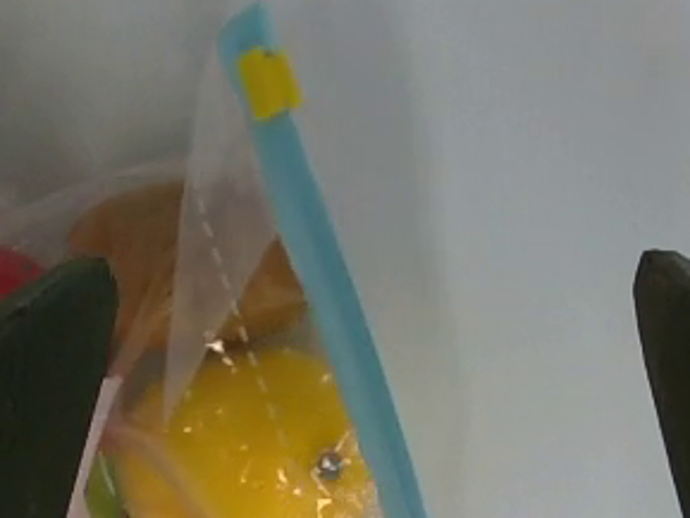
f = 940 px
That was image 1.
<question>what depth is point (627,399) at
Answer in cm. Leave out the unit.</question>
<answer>26.5</answer>
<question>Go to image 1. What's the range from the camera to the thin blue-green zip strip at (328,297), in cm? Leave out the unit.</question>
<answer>19.2</answer>
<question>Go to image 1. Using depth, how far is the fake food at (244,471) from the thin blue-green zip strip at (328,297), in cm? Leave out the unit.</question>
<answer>5.9</answer>
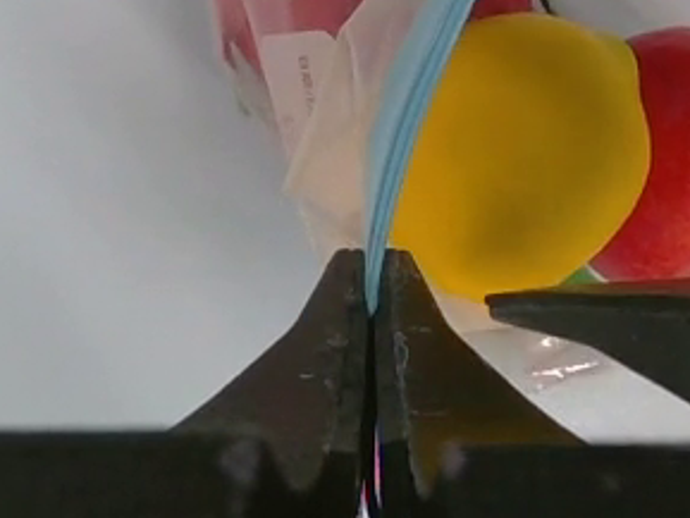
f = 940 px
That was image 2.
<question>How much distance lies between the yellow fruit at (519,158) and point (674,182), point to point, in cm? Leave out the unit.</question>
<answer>5.3</answer>
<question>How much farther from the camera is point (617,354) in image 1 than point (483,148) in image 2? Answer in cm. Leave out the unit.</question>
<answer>5.4</answer>
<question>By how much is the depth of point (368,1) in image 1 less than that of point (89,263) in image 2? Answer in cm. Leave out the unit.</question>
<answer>6.7</answer>
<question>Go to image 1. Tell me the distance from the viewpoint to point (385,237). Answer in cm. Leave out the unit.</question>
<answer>27.3</answer>
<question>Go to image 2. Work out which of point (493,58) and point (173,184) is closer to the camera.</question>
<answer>point (493,58)</answer>
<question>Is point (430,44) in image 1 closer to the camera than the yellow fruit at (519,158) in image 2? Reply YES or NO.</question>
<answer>NO</answer>
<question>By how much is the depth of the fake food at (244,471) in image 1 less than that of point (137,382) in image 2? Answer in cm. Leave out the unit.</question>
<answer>10.1</answer>
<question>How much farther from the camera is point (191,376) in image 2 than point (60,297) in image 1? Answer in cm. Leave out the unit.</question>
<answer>20.3</answer>
